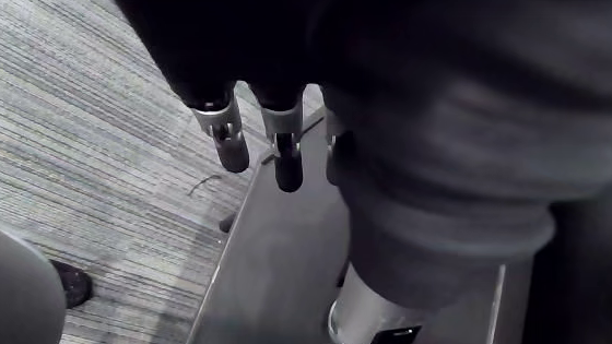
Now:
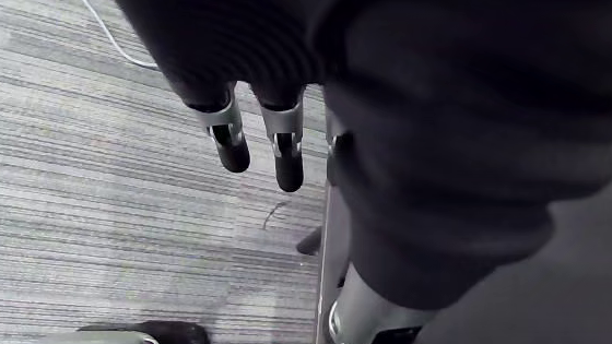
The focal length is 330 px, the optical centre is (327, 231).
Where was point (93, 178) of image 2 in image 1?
[11, 83]
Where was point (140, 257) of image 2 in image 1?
[38, 182]
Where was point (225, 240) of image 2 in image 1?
[143, 194]
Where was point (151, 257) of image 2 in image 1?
[51, 185]
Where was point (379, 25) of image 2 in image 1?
on the gripper
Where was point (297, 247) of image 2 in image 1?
[220, 224]
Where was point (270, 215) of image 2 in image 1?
[200, 184]
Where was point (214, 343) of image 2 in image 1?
[97, 296]
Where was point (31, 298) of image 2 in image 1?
out of view
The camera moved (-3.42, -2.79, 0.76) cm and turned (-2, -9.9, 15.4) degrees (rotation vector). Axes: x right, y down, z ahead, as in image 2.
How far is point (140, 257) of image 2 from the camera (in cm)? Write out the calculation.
Match in image 1: (38, 182)
Lens distortion: small
Without the rotation = (38, 182) rotated by (2, 9.9, -15.4) degrees = (122, 239)
Disparity in x = 122 - 140 = -18 px
Pixels from centre = 122 - 327 = -205 px
Depth = (focal length · move right - pixels from centre · move ahead) / disparity = (330 · (-3.42) - (-205) · 0.76) / (-18) = (-1128.6 - (-155.8)) / (-18) = -972.8 / (-18) = 54.0 cm
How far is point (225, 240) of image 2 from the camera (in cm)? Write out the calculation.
Match in image 1: (143, 194)
Lens distortion: small
Without the rotation = (143, 194) rotated by (2, 9.9, -15.4) degrees = (207, 225)
Disparity in x = 207 - 225 = -18 px
Pixels from centre = 207 - 327 = -120 px
Depth = (focal length · move right - pixels from centre · move ahead) / disparity = (330 · (-3.42) - (-120) · 0.76) / (-18) = (-1128.6 - (-91.2)) / (-18) = -1037.4 / (-18) = 57.6 cm
